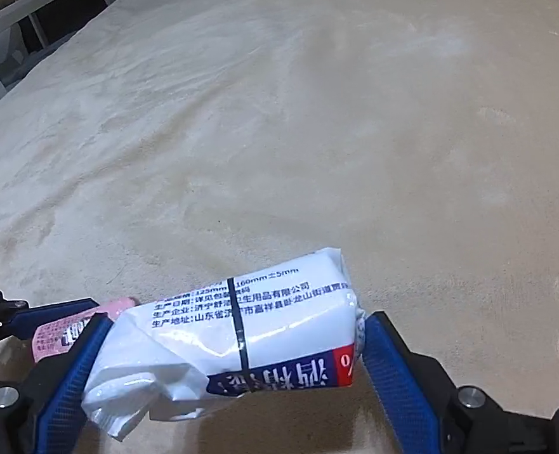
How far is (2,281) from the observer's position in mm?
248

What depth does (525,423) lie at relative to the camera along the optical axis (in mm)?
68

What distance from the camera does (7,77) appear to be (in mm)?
1447

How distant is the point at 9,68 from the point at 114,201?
1882 mm

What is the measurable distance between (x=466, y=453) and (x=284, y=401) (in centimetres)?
10.1

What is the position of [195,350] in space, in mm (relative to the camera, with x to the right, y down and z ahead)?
(-20, 31, 91)

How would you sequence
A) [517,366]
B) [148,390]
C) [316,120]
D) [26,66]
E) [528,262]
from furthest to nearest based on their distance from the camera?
[26,66] → [316,120] → [528,262] → [517,366] → [148,390]

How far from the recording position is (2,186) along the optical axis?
36.3 cm

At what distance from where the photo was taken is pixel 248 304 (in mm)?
99

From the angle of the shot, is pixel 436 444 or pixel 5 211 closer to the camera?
pixel 436 444

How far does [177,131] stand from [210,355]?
0.258 m

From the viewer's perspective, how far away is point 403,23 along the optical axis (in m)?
0.376

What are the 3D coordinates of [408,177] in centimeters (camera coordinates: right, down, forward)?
(7.6, -2.8, 21.7)

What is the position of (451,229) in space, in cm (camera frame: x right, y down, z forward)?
(8.8, 0.2, 18.5)

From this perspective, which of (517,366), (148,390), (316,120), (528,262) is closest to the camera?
(148,390)

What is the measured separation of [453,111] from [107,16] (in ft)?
4.197

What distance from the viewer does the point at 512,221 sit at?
177mm

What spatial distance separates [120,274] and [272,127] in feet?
0.499

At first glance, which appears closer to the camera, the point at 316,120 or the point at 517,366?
the point at 517,366

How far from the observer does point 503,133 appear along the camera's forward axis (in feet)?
0.728

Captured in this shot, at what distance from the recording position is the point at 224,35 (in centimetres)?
49.0

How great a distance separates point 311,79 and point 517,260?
0.755ft
